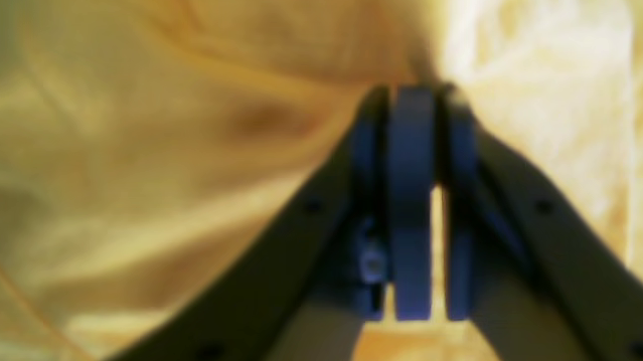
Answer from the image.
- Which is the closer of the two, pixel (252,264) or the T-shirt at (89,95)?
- Pixel (252,264)
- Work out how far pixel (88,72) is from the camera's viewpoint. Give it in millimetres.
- 146 millimetres
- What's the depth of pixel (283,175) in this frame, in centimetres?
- 14.5 centimetres
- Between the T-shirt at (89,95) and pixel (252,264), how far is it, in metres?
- 0.090 metres
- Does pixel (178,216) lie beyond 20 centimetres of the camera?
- No
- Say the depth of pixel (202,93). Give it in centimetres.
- 14.6 centimetres
